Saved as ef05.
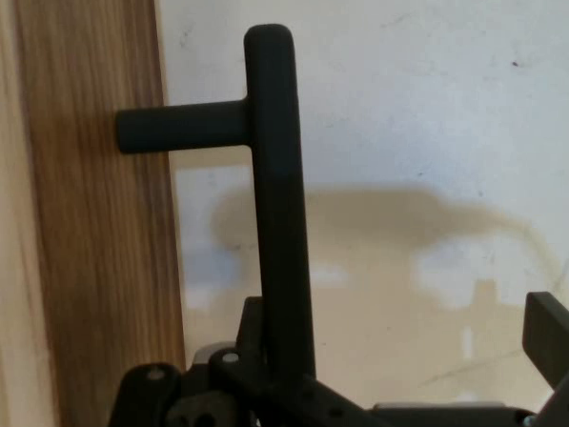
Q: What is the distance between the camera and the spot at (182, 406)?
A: 116 mm
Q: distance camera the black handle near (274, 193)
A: 154 mm
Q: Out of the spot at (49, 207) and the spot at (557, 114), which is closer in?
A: the spot at (49, 207)
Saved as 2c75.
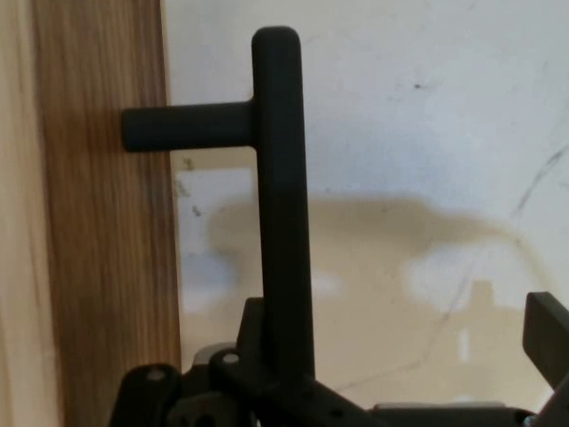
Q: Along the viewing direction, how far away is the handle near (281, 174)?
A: 154 mm
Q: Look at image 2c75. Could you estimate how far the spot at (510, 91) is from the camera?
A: 231 mm
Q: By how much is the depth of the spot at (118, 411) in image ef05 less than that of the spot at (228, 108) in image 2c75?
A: 54 mm
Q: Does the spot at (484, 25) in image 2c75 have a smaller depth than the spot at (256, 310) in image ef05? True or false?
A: false
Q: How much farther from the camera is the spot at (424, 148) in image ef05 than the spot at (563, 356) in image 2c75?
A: 87 mm
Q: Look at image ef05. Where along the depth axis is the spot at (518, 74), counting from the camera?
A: 226 mm
